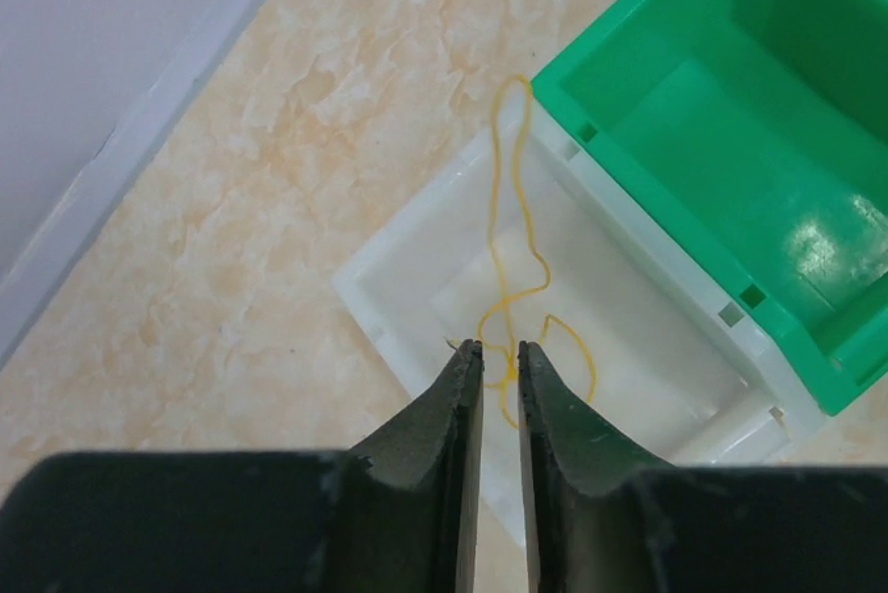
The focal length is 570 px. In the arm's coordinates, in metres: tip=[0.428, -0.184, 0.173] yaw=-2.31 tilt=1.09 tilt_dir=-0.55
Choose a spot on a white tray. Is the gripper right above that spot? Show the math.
White tray: pixel (702, 393)
Spot straight below the gripper: (605, 373)
Offset right in the picture ≈ 0.046 m
Offset up in the picture ≈ -0.011 m
Picture right, in the arm's axes = (cos(yaw), sin(yaw)) = (cos(-2.31), sin(-2.31)) = (-0.674, -0.739)
Picture up, in the arm's axes = (-sin(yaw), cos(yaw)) = (0.739, -0.674)
Move = offset right * picture right + offset up * picture up = 0.046 * (-0.674, -0.739) + (-0.011) * (0.739, -0.674) = (-0.039, -0.027) m
Goal = tip + move = (0.428, -0.184) + (-0.039, -0.027) = (0.389, -0.211) m
Length of the move = sqrt((-0.039)^2 + (-0.027)^2) = 0.047 m
Lined up (within 0.02 m)? 0.047 >= 0.02, so no
